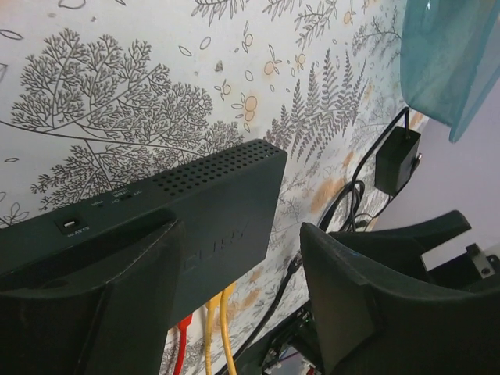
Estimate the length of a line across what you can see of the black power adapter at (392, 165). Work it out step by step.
Real size ≈ 10.5 cm
Edges: (379, 189), (413, 131)
Size in pixels = √((413 - 379)² + (189 - 131)²) = 67 px
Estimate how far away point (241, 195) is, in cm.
18.1
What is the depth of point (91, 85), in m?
0.116
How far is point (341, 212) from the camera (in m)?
0.444
